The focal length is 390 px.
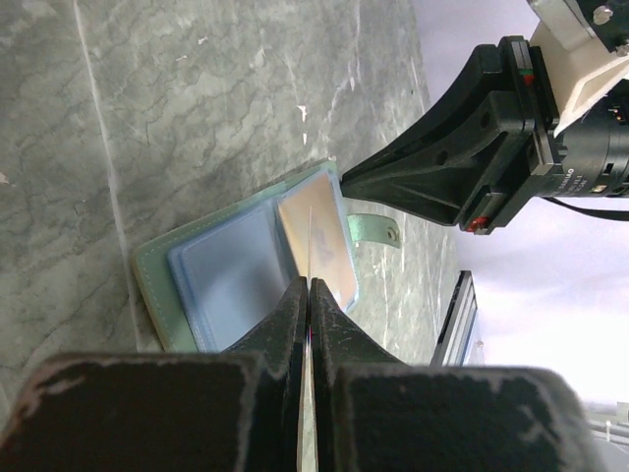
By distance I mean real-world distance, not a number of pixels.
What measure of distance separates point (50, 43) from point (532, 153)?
0.644 ft

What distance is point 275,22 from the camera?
0.709ft

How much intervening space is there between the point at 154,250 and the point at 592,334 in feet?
2.191

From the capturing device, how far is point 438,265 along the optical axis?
47.9cm

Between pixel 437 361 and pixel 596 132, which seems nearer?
pixel 596 132

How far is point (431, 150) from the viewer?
0.703ft

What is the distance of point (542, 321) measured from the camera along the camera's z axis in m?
0.609

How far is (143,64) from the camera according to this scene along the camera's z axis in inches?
5.82

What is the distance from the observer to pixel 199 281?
0.158 m

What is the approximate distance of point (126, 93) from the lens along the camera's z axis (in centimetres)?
14.2

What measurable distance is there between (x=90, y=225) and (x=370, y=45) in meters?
0.275

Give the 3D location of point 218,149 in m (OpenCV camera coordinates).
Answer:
(-0.044, -0.041, 0.179)

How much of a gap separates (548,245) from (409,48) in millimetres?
335

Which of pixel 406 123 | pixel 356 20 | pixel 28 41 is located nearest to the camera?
pixel 28 41

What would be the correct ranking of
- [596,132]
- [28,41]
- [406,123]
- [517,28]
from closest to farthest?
[28,41] → [596,132] → [406,123] → [517,28]

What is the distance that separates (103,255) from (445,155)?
172 millimetres

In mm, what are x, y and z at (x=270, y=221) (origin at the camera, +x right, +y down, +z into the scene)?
(-22, -8, 196)

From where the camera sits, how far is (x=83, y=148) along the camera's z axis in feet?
0.422

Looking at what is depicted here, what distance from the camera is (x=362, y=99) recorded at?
30.5cm

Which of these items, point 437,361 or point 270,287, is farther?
point 437,361

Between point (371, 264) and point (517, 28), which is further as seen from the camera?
point (517, 28)

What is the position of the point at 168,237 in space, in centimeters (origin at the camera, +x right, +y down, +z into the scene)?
(-5.7, 0.0, 15.1)

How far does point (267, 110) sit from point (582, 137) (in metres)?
0.162
